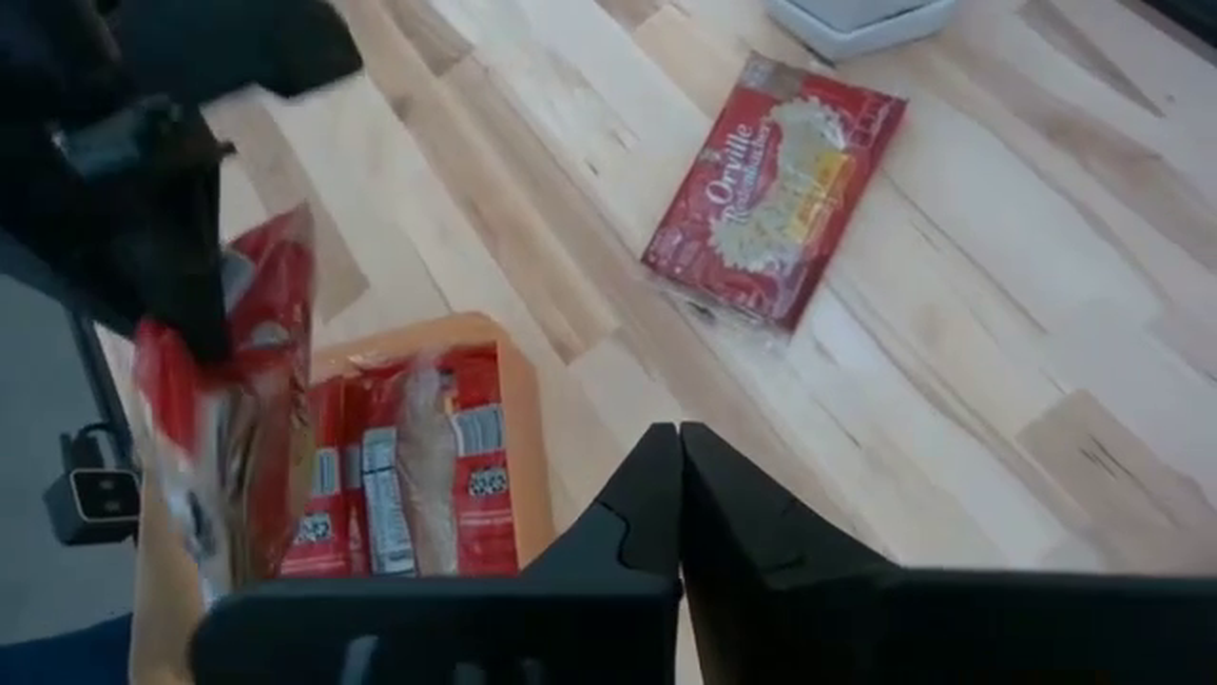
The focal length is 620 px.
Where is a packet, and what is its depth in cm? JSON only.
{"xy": [750, 231], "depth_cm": 37.4}
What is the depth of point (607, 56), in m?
0.449
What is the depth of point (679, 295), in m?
0.390
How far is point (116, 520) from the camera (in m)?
0.426
